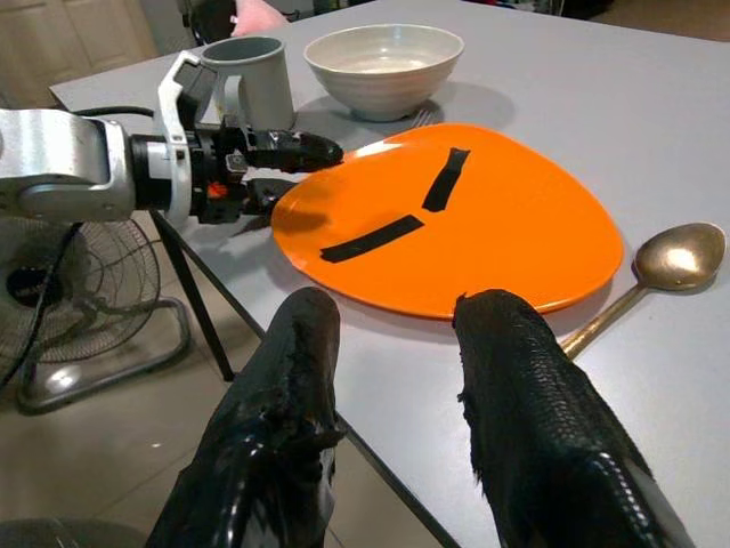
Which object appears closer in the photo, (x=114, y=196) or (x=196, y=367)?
(x=114, y=196)

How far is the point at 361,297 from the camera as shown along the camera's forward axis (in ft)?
0.92

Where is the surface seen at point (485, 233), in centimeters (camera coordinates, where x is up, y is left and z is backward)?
(2.5, -8.6, -32.7)

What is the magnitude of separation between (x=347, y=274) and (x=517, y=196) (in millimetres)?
149

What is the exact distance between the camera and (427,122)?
18.95 inches

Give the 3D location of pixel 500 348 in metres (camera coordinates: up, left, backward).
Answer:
(-0.013, -0.022, -0.074)

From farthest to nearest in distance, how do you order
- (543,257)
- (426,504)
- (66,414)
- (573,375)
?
(66,414)
(543,257)
(426,504)
(573,375)

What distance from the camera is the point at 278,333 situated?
78 millimetres

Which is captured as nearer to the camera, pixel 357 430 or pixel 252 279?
pixel 357 430

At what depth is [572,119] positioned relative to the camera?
462 mm

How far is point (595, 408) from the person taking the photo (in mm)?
61

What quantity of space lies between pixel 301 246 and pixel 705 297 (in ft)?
0.82

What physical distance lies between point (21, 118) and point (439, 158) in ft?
0.95

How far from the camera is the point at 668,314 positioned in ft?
0.86

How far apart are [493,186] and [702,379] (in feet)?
0.63

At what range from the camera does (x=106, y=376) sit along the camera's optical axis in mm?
1075

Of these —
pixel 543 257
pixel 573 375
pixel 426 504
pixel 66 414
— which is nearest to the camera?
pixel 573 375

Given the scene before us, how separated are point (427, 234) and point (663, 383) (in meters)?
0.17

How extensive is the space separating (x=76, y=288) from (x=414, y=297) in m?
1.08

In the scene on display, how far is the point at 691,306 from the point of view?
266 mm

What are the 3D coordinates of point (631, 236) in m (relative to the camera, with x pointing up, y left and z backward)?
(0.022, -0.183, -0.315)

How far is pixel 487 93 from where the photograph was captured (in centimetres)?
52.8

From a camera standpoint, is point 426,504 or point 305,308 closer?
point 305,308
